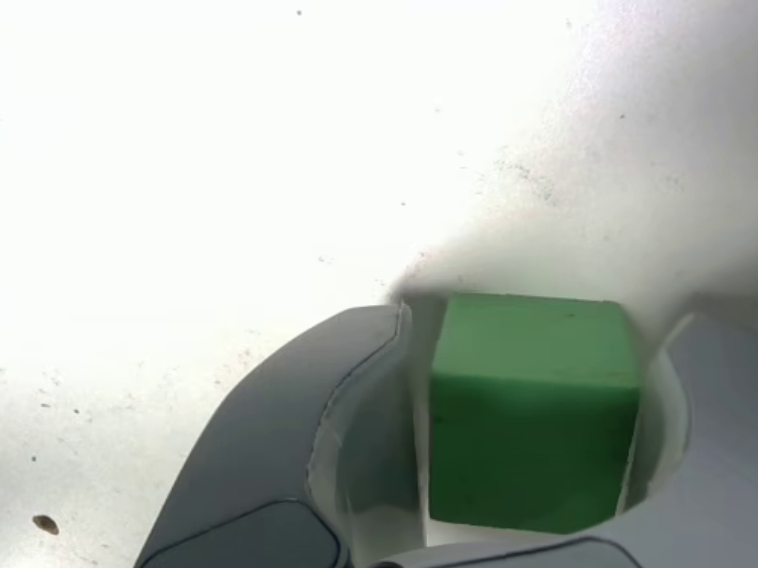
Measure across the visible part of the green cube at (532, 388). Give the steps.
Real size ~ 5.4 cm
Endpoints: (523, 531), (539, 298)
Apparent size = sqrt((539 - 523)**2 + (531 - 298)**2) = 234 px
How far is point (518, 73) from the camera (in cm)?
12.1
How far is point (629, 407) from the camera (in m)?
0.11
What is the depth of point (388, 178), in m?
0.14
